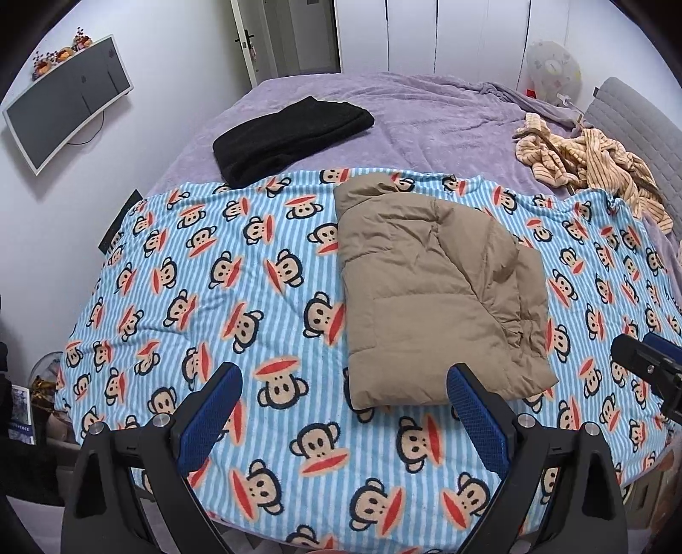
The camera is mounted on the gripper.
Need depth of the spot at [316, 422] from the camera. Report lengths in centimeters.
Roughly 32.5 cm from the viewpoint.
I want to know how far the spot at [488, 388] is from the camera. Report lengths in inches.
Its depth is about 9.5 in.
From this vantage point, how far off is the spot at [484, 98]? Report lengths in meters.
It's about 0.883 m away.
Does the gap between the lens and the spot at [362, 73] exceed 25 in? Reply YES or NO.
YES.
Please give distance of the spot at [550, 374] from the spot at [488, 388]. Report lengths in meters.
It comes to 0.101 m.
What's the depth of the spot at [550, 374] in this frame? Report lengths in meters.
Depth: 0.241 m.
